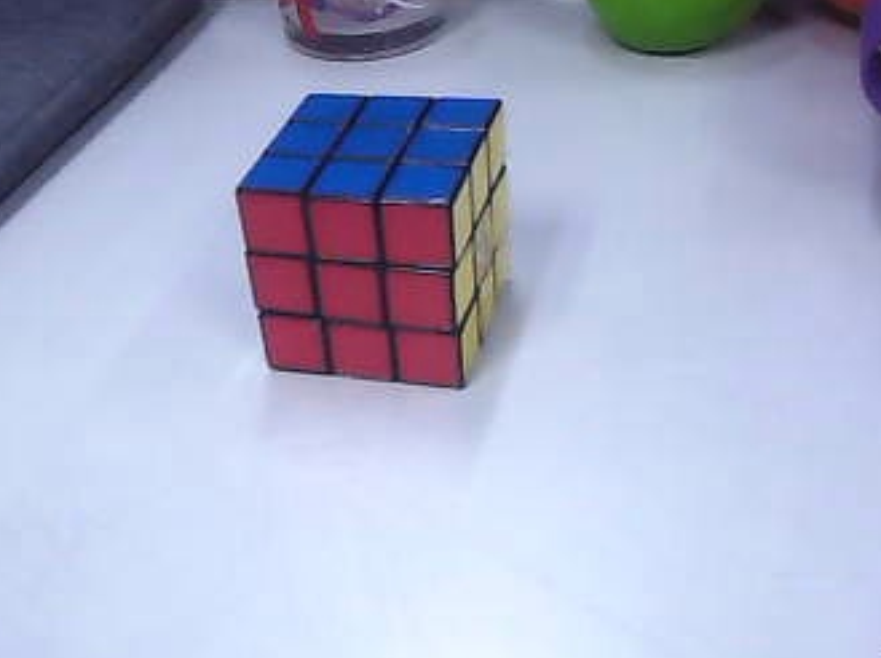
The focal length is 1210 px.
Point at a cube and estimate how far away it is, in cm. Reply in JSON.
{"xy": [376, 201], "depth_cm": 30.1}
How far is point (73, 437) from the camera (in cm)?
33.1
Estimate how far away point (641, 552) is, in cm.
27.6
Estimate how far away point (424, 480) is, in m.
0.303
